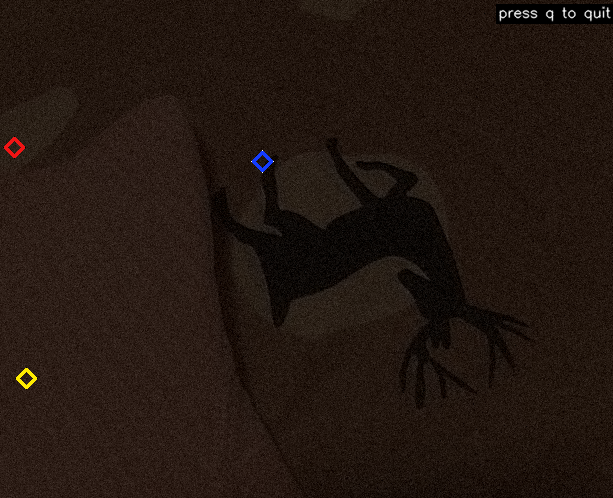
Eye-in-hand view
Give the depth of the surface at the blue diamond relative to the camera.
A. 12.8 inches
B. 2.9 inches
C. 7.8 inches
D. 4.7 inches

C

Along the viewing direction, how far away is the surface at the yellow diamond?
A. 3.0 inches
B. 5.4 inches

B

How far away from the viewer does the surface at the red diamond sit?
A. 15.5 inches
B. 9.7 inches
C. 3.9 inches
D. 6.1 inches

B

